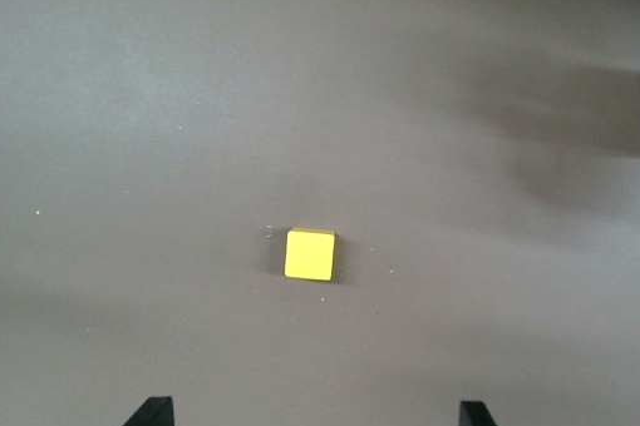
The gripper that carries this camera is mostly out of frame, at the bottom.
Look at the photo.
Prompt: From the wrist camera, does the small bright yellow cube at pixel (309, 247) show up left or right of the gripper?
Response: left

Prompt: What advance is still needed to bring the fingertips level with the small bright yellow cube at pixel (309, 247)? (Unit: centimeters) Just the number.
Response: 35.6

